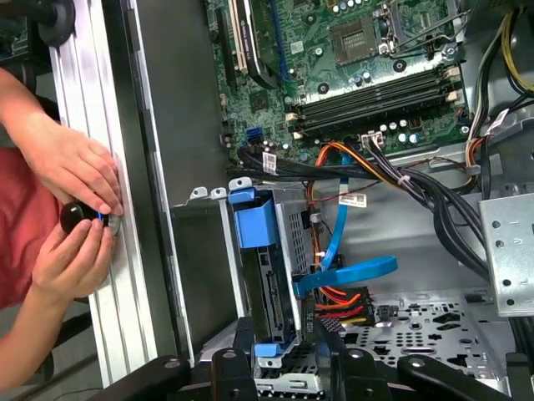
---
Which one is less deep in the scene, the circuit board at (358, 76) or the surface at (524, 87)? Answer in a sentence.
Of the circuit board at (358, 76) and the surface at (524, 87), the one in front from the camera's view is the surface at (524, 87).
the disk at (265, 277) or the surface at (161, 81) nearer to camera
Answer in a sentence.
Between the surface at (161, 81) and the disk at (265, 277), the nearer to the camera turns out to be the disk at (265, 277).
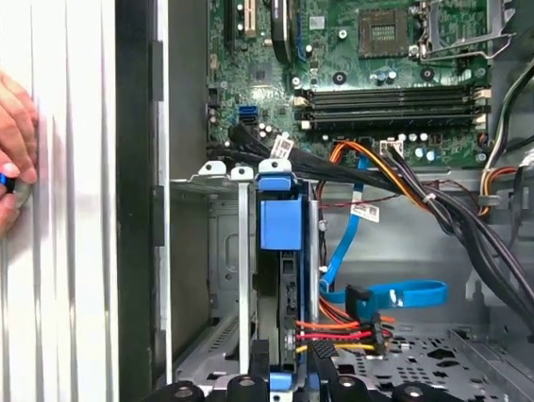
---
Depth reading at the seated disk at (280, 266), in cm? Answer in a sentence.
The seated disk at (280, 266) appears at a camera distance of 20.3 cm.
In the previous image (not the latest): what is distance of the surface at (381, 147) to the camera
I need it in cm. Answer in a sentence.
The surface at (381, 147) lies at roughly 31.1 cm from the camera.
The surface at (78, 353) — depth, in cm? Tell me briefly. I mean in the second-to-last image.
The depth at the surface at (78, 353) is 146.0 cm.
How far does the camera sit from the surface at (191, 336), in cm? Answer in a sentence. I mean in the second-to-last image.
The z-distance from the camera to the surface at (191, 336) is 24.1 cm.
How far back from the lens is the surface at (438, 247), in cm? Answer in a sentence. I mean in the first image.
Seen from the camera, the surface at (438, 247) lies at a depth of 32.4 cm.
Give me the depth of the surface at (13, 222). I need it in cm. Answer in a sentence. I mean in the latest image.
The estimated depth of the surface at (13, 222) from the camera is 38.8 cm.
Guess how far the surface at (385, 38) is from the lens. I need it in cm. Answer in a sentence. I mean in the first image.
From the lens, the surface at (385, 38) is about 31.5 cm away.
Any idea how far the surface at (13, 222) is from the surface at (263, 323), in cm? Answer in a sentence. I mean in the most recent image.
Going straight from the surface at (13, 222) to the surface at (263, 323) covers 32.5 cm.
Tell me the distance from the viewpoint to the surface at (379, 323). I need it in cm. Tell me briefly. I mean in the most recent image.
The surface at (379, 323) sits 20.2 cm from the camera.
